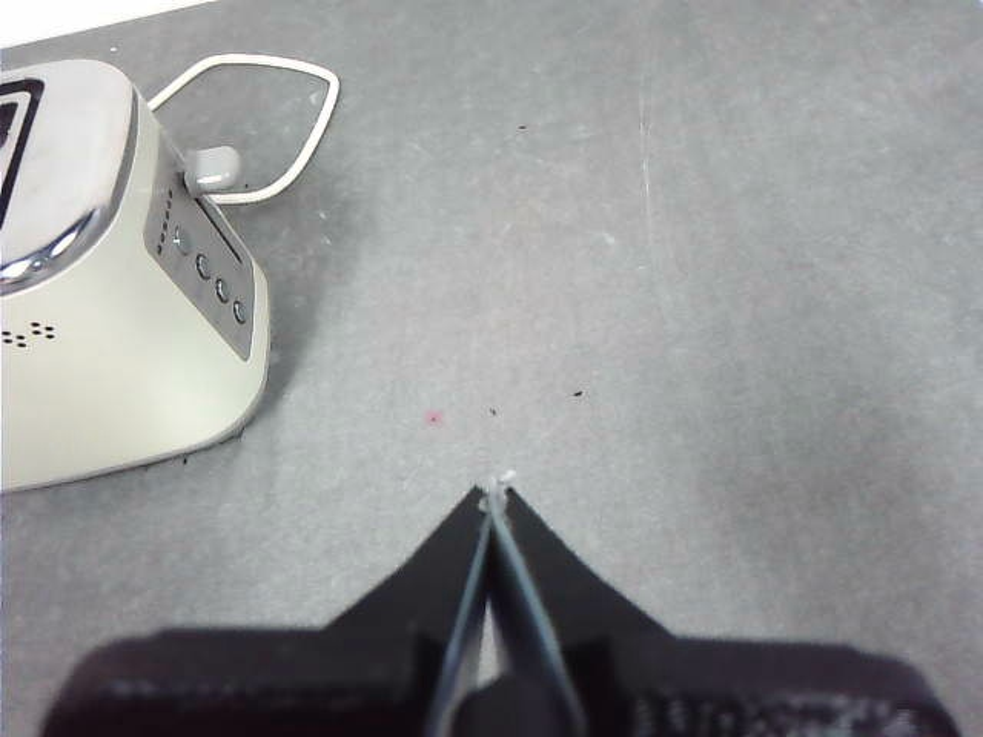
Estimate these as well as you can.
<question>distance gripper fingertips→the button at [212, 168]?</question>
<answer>30.0 centimeters</answer>
